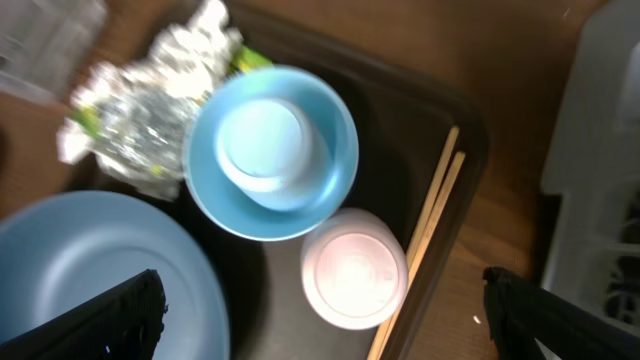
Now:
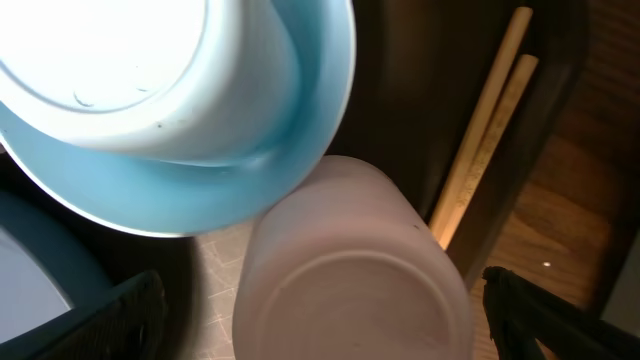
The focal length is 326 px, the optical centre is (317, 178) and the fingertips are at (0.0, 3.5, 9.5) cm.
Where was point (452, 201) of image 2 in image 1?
[420, 235]
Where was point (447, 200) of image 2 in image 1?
[416, 235]
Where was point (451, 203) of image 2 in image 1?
[419, 236]
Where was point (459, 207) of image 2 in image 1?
[425, 238]
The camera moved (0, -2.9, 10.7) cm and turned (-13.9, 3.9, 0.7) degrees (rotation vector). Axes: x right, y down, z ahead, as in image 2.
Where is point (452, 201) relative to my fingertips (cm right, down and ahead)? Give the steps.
Match in image 1: (420, 235)
Lens distortion: small
Without the rotation = (420, 235) rotated by (13.9, -3.9, -0.7) degrees = (395, 154)
Shift in x = 395 - 452 = -57 px
Pixels from centre = 395 - 317 = 78 px
Depth = (focal length * move right - pixels from centre * move ahead) / shift = (326 * 0 - 78 * 10.7) / (-57) = (0 - 834.6) / (-57) = -834.6 / (-57) = 14.6 cm
Right of the camera = (x - centre x) * depth / focal length = (452 - 317) * 14.6 / 326 = 6.0 cm
Down from the camera = (y - centre y) * depth / focal length = (201 - 178) * 14.6 / 326 = 1.0 cm
From the fingertips = (right, down, depth) - fingertips = (6.0, 1.0, 14.6) - (0.0, 3.5, 9.5) = (6.0, -2.5, 5.1) cm
Between the fingers? no
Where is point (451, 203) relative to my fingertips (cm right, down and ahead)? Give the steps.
Match in image 1: (419, 236)
Lens distortion: small
Without the rotation = (419, 236) rotated by (13.9, -3.9, -0.7) degrees = (394, 155)
Shift in x = 394 - 451 = -57 px
Pixels from centre = 394 - 317 = 77 px
Depth = (focal length * move right - pixels from centre * move ahead) / shift = (326 * 0 - 77 * 10.7) / (-57) = (0 - 823.9) / (-57) = -823.9 / (-57) = 14.5 cm
Right of the camera = (x - centre x) * depth / focal length = (451 - 317) * 14.5 / 326 = 6.0 cm
Down from the camera = (y - centre y) * depth / focal length = (203 - 178) * 14.5 / 326 = 1.1 cm
From the fingertips = (right, down, depth) - fingertips = (6.0, 1.1, 14.5) - (0.0, 3.5, 9.5) = (6.0, -2.4, 5.0) cm
Between the fingers? no
